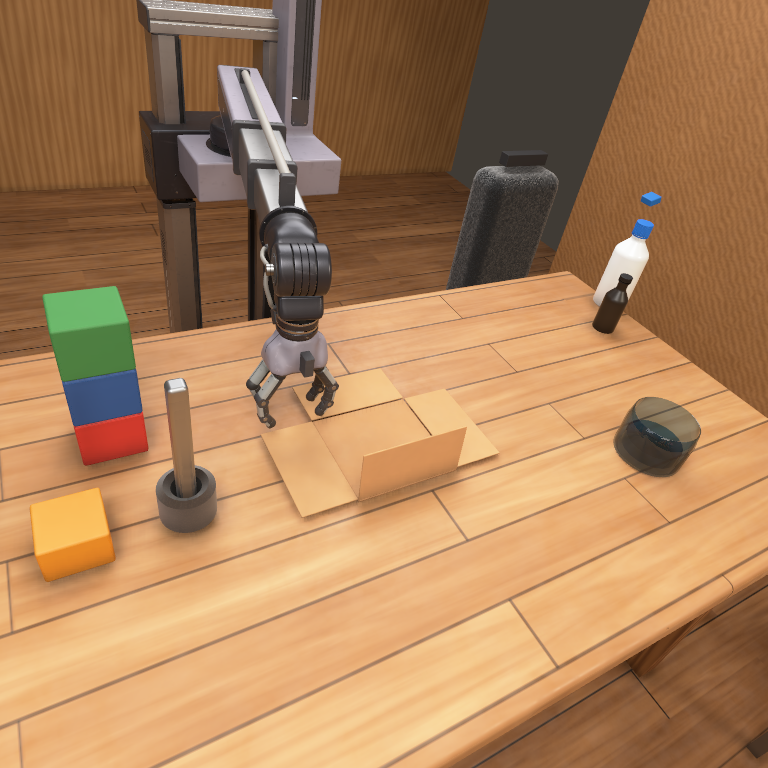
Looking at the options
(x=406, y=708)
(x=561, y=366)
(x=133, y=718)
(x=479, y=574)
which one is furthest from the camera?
(x=561, y=366)

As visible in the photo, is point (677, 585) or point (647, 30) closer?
point (677, 585)

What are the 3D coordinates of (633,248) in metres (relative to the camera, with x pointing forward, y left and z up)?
(1.344, -0.576, 0.313)

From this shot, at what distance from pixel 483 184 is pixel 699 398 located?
3.644 feet

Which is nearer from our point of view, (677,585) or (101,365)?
(101,365)

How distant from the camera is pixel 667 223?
2284mm

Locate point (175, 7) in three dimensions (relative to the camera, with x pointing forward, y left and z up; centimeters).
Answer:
(127.9, 45.8, 82.8)

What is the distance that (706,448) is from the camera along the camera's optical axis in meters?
1.090

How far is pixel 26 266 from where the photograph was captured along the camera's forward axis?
2.507 meters

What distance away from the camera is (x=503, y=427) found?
41.30 inches

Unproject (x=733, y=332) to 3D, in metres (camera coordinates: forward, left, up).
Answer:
(2.143, -1.288, 0.190)

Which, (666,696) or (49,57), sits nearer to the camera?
(666,696)

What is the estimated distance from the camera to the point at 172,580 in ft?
2.402

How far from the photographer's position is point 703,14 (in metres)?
2.010

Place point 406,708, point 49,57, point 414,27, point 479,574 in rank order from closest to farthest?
point 406,708
point 479,574
point 49,57
point 414,27

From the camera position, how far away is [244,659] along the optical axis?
26.45 inches

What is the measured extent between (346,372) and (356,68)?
298.4 centimetres

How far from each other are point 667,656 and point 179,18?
1973 millimetres

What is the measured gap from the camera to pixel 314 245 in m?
0.753

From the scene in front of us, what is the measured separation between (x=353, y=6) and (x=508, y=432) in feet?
10.194

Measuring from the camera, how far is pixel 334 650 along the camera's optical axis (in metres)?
0.696

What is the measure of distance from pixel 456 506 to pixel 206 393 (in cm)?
46.3

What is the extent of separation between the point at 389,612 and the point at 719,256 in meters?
1.999
